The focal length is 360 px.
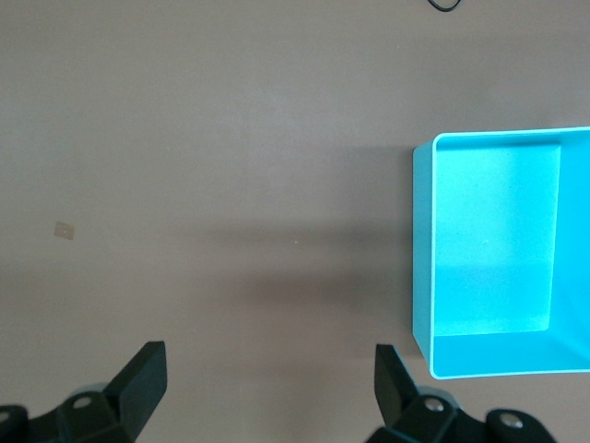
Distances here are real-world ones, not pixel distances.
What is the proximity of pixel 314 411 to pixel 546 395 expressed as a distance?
0.383 meters

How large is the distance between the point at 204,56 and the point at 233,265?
0.306 meters

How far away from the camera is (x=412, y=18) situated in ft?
1.633

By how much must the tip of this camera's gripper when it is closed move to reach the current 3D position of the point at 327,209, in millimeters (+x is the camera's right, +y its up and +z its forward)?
(56, 79, 373)

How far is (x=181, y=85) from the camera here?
0.509 metres

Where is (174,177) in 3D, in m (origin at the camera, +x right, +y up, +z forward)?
(-0.182, 0.067, 0.528)

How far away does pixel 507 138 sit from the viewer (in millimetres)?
478

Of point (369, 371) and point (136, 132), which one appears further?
point (369, 371)

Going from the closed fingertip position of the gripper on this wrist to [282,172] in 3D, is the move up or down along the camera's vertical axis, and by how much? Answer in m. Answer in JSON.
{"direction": "up", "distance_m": 0.135}

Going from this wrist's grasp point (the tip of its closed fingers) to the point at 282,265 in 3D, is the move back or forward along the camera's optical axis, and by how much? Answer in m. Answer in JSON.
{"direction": "forward", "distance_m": 0.385}

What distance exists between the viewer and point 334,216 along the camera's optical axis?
53.8 centimetres

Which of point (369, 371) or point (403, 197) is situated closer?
point (403, 197)

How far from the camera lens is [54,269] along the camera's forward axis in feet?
1.793

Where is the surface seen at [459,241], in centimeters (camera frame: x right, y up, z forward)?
(24.9, -2.8, 54.5)

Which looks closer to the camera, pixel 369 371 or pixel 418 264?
pixel 418 264

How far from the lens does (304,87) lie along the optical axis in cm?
51.1

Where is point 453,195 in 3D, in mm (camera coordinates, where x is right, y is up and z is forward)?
(234, 42, 534)

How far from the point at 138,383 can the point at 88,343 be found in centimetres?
53.9

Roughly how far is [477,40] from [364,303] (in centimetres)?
41.7

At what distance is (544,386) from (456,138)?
0.445 meters

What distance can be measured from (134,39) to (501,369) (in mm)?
681

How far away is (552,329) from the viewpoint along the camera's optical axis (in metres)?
0.557

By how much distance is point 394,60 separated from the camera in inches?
19.92

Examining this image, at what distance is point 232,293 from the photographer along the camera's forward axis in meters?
0.555

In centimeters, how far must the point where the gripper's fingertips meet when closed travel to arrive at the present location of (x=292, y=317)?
40.7
